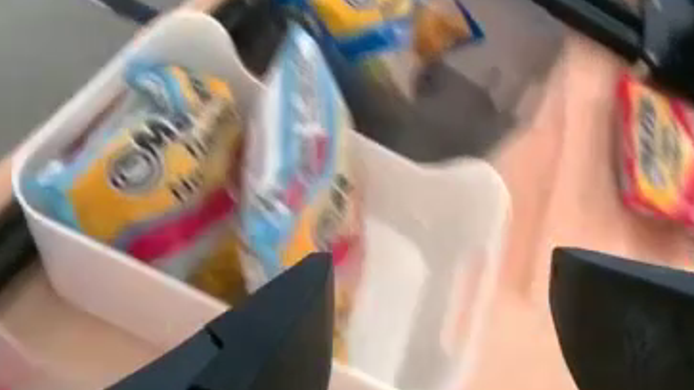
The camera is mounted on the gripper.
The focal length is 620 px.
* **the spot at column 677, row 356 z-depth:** 6.7 centimetres
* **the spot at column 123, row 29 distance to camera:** 145.2 centimetres
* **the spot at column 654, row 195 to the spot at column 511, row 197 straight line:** 11.6 centimetres
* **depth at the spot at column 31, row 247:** 29.2 centimetres
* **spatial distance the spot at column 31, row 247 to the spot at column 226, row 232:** 9.0 centimetres
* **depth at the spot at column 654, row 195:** 45.3 centimetres
